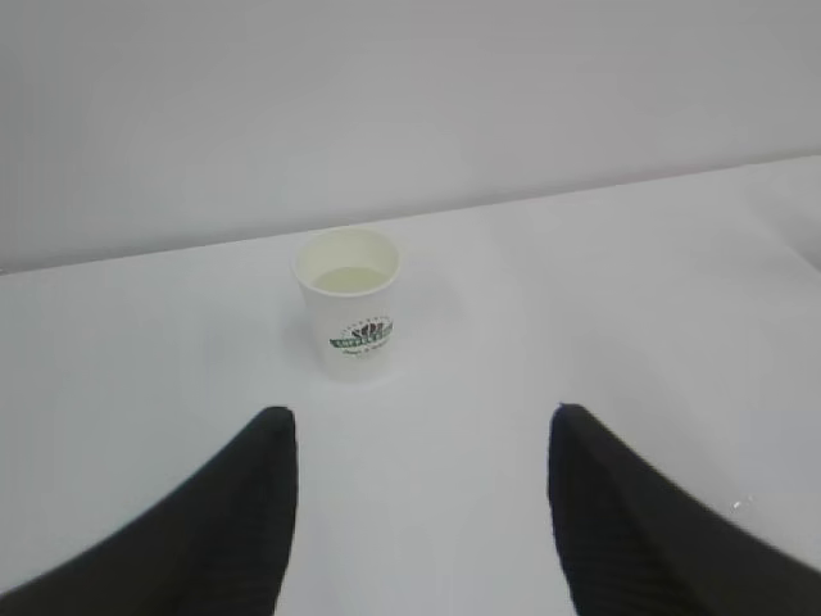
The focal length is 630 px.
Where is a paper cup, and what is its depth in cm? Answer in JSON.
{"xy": [347, 270], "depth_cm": 52.4}
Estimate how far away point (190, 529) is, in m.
0.08
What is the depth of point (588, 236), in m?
0.68
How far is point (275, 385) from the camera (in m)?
0.53
